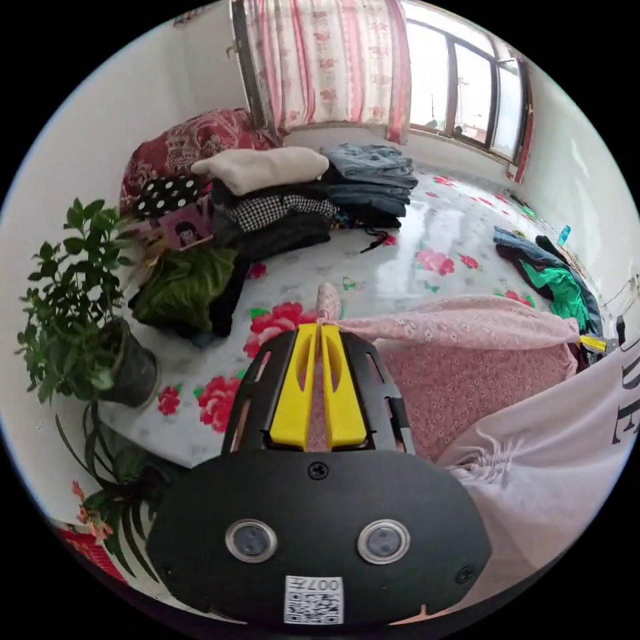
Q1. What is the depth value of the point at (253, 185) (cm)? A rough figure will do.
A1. 36 centimeters.

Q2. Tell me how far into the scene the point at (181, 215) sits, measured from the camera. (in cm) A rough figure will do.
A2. 52 centimeters.

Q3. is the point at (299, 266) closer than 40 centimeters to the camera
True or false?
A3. False.

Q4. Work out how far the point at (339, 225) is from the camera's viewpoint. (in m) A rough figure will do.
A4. 0.63 meters.

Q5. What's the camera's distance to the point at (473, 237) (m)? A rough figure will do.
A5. 0.60 meters.

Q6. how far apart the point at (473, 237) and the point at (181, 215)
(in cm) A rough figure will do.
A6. 119 centimeters.

